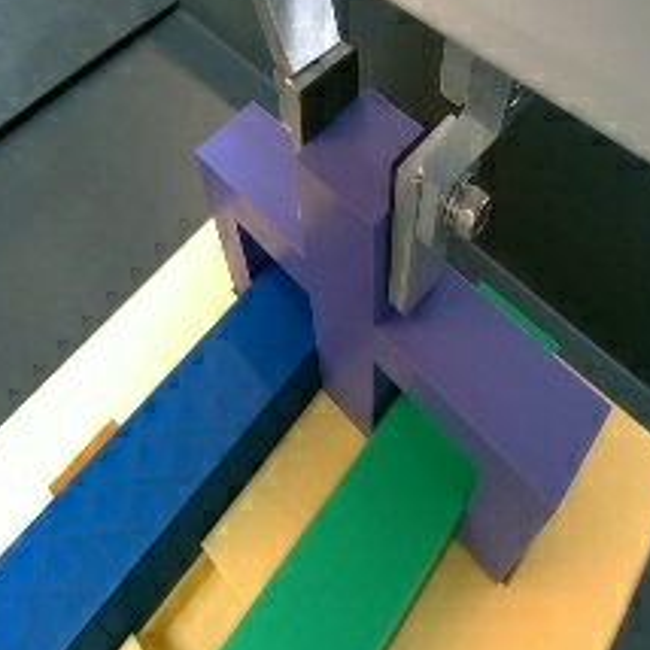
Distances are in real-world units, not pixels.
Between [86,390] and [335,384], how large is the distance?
115 millimetres

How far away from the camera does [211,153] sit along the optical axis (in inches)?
7.47

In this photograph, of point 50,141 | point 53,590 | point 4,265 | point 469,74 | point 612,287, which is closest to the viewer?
point 469,74

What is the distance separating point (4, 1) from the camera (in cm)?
37.8

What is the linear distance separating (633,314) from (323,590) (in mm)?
206

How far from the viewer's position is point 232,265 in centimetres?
22.5

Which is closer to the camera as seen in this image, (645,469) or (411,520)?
(411,520)

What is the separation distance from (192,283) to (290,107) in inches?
4.85

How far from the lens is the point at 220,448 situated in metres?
0.173

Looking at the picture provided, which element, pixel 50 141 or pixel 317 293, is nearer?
pixel 317 293

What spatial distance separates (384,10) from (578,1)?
0.261 metres

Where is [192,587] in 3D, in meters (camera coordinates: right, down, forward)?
(-0.055, 0.083, 0.198)

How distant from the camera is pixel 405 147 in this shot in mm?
132

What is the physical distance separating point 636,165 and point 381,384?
159mm

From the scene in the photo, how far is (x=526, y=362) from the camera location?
0.453 feet

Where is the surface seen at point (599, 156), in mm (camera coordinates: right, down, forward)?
(140, -64, 236)

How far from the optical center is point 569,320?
277mm

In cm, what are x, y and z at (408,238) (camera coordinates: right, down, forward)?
(2.2, -1.7, 12.3)

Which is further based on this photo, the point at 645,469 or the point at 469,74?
the point at 645,469

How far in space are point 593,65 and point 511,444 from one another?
0.083m

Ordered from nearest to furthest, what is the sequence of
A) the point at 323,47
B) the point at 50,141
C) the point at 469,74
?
1. the point at 469,74
2. the point at 323,47
3. the point at 50,141

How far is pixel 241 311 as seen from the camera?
0.648 ft

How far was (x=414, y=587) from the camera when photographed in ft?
0.494
